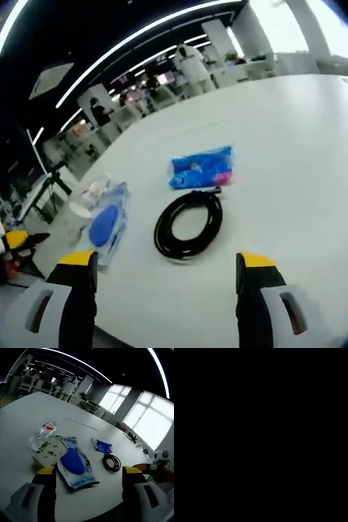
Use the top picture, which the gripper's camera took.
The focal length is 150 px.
Query: If you measured straight from the surface at (124, 133) to the surface at (224, 180) with a ruler, what would you get in inches? Number only.
Result: 36.3
Query: What's the z-distance of the surface at (146, 249) from the camera in inches? Number only.
Result: 8.6
Query: Estimate how far the surface at (146, 249) lies from the surface at (261, 160) in the physical scene. [inches] Number only.
Result: 10.0
Query: How big is the depth gap between the surface at (124, 133) and the surface at (224, 180) in inches? Number only.
Result: 29.9
